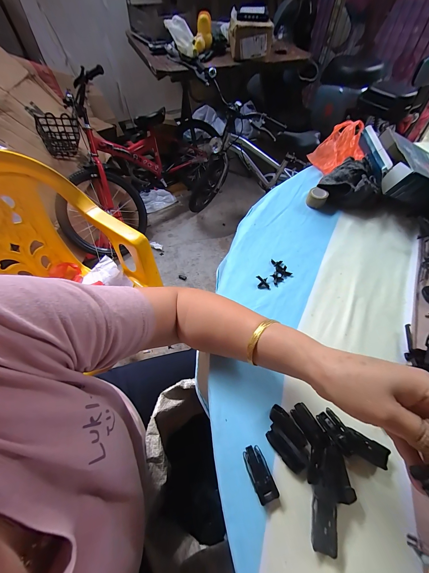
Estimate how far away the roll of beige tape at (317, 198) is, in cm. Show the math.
Opposite edges: (321, 188), (311, 208)
Real size: about 4.5 cm
Size in the image = sqrt((321 - 311)^2 + (208 - 188)^2) = 22 px
Focal length: about 230 px
Depth = focal length * real size / size in the image = 230 * 4.5 / 22 = 47.0 cm
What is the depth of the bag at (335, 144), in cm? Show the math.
Opposite edges: (307, 156), (361, 132)
Real size: about 14.0 cm
Size in the image = sqrt((361 - 307)^2 + (156 - 132)^2) = 59 px
Depth = focal length * real size / size in the image = 230 * 14.0 / 59 = 54.6 cm
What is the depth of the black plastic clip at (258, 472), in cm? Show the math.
Opposite edges: (247, 446), (271, 502)
Real size: about 6.4 cm
Size in the image = sqrt((271 - 247)^2 + (502 - 446)^2) = 61 px
Depth = focal length * real size / size in the image = 230 * 6.4 / 61 = 24.1 cm
